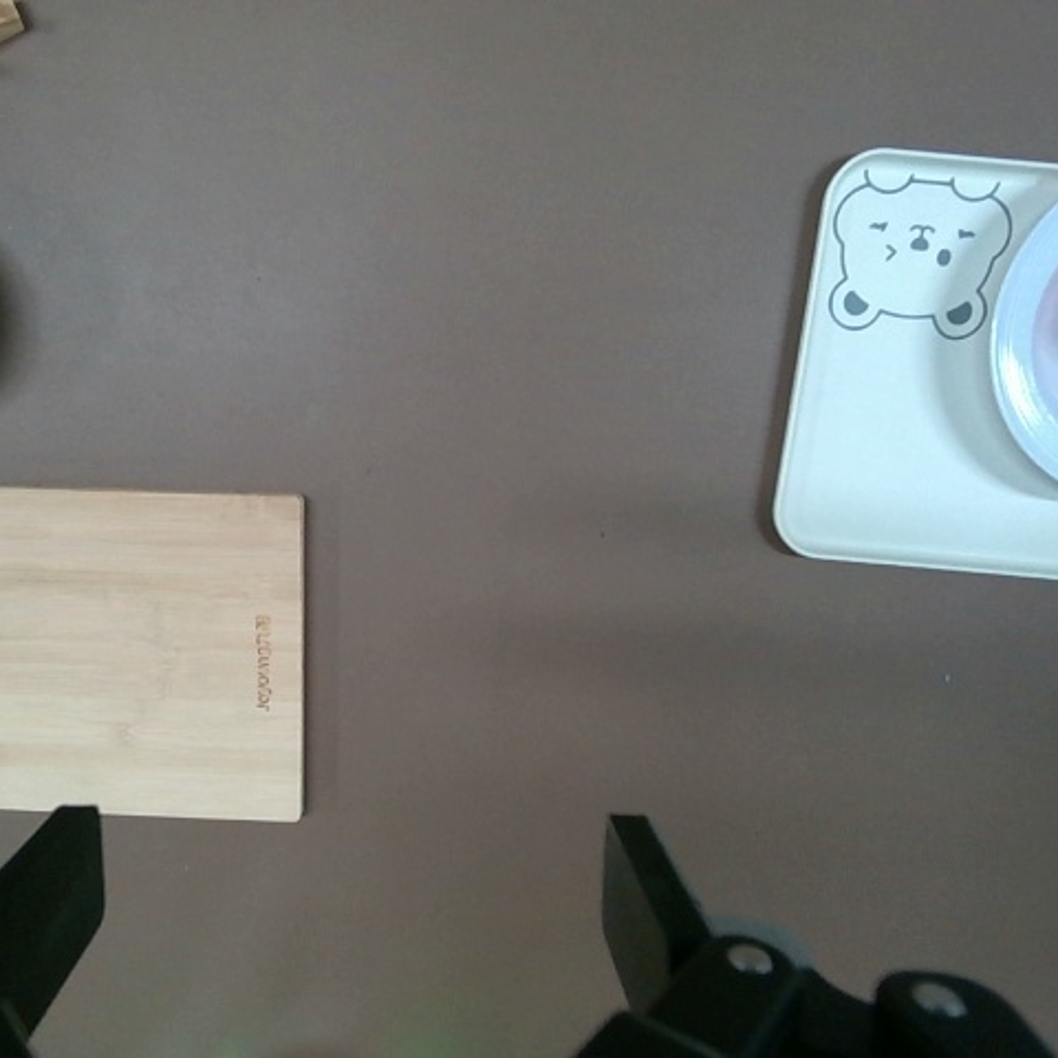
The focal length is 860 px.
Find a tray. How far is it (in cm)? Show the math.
Pixel: (907, 441)
Endpoints: (937, 566), (973, 158)
Apparent size = √((973 − 937)² + (566 − 158)²) = 410 px
Real size ≈ 26.9 cm
Distance from the camera = focal length × real size / apparent size = 860 × 26.9 / 410 = 56.4 cm
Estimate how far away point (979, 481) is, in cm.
58.1
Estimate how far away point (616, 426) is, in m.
0.580
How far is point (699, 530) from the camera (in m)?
0.591
